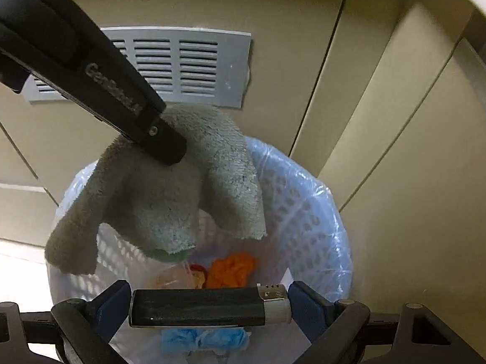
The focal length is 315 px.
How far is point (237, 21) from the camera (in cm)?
19.1
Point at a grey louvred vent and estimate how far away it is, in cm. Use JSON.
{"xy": [185, 68], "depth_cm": 23.4}
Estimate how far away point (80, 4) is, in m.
0.186
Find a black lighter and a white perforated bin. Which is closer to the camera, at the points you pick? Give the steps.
Black lighter: pixel (202, 308), depth ≈ 12.1 cm
White perforated bin: pixel (311, 214), depth ≈ 25.6 cm
Comparison: 12.1 < 25.6
Closer to the camera: black lighter
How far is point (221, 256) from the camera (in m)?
0.381
